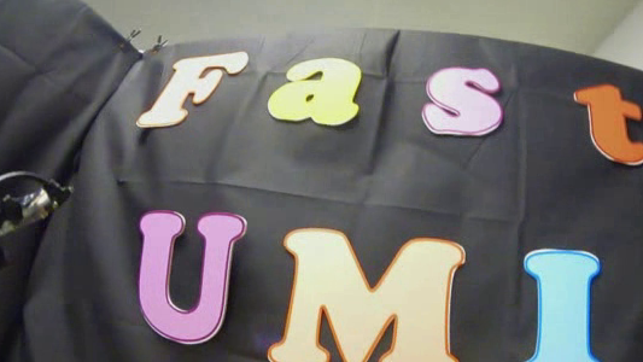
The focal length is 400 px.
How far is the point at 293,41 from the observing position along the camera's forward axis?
3.760 feet

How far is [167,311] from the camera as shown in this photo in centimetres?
75.0

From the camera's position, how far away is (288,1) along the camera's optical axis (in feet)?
8.073

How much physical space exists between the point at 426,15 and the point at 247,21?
127.6 cm

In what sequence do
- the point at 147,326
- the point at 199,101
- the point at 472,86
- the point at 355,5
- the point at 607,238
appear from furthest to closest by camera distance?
the point at 355,5 > the point at 199,101 > the point at 472,86 > the point at 147,326 > the point at 607,238

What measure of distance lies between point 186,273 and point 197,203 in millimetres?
182

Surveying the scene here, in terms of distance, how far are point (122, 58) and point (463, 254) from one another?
1.340 m

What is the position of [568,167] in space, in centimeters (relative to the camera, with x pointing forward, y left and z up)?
(76.5, -55.8, 6.4)

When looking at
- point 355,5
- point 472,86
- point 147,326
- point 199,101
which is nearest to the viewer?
point 147,326

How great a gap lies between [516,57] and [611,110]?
31.2cm

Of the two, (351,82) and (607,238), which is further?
(351,82)

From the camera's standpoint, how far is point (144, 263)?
820mm

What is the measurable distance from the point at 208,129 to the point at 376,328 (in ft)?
2.295

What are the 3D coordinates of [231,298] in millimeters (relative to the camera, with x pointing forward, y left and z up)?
(743, 192, -259)

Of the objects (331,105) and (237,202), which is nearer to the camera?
(237,202)

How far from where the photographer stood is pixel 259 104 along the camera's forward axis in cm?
100.9

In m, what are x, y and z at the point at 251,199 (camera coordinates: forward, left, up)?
(0.842, 0.154, -0.042)

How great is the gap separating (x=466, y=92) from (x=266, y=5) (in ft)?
7.035

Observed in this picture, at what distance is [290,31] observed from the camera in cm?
118.4

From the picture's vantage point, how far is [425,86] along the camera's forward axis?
95.5 cm

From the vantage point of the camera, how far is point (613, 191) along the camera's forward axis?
0.710 metres

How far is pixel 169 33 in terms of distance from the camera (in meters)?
2.885

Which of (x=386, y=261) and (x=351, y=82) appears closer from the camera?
(x=386, y=261)
